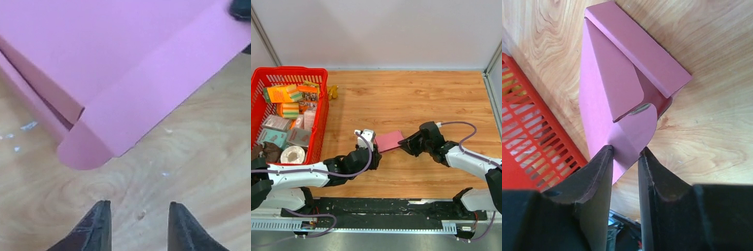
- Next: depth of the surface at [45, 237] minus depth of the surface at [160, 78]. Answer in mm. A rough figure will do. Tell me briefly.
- The surface at [45, 237] is 39 millimetres farther back.
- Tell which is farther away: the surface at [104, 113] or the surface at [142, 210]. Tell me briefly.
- The surface at [142, 210], I'd say.
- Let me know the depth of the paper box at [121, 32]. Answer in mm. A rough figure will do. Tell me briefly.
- The camera is 184 millimetres from the paper box at [121, 32].
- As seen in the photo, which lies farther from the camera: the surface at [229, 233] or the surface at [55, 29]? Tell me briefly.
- The surface at [229, 233] is more distant.
